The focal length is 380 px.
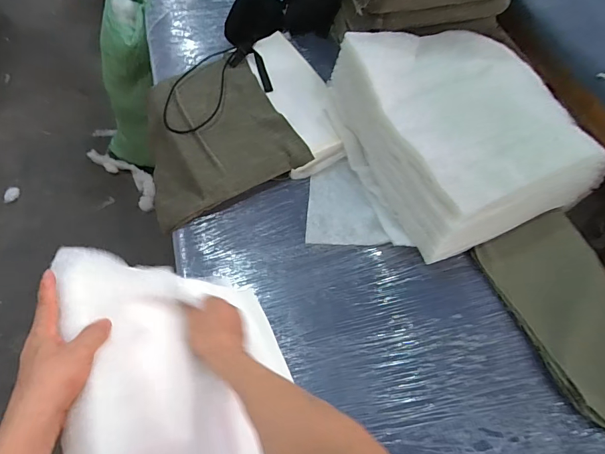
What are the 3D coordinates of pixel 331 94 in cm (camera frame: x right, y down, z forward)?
(7.0, -32.8, 94.8)

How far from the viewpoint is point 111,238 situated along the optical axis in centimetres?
162.2

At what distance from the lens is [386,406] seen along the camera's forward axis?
28.21 inches

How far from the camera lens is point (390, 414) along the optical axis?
2.335 ft

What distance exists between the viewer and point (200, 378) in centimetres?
52.6

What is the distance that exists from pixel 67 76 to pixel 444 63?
204.4 centimetres

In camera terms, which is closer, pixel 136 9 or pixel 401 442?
pixel 401 442

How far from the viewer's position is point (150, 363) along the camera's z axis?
1.533 feet

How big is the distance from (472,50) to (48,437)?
43.63 inches

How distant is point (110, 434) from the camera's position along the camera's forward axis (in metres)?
0.376

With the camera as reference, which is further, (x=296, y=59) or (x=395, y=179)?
(x=296, y=59)

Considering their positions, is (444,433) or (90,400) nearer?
(90,400)

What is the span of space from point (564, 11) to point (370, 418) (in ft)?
3.825

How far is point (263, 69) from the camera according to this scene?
1041 mm

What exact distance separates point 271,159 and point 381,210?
0.284 m

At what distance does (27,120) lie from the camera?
5.908 feet

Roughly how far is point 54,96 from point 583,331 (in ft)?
7.852

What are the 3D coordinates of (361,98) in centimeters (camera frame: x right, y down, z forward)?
(13.2, -29.5, 88.4)

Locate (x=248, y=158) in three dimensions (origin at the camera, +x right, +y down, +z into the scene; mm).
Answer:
(-130, -164, 900)

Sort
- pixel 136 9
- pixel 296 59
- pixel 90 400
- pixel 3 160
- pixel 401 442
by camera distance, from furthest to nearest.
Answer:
pixel 3 160 > pixel 136 9 > pixel 296 59 > pixel 401 442 > pixel 90 400

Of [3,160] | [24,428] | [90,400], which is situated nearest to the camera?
[24,428]

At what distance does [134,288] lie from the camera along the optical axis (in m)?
0.515

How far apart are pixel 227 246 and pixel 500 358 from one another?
0.607m
